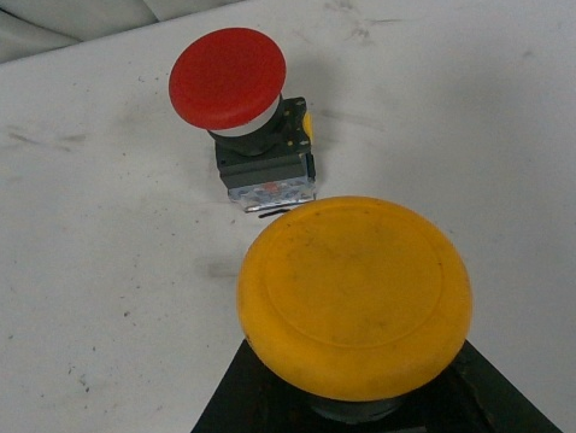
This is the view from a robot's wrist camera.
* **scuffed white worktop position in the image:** column 47, row 274
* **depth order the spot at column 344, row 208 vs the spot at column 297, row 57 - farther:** the spot at column 297, row 57
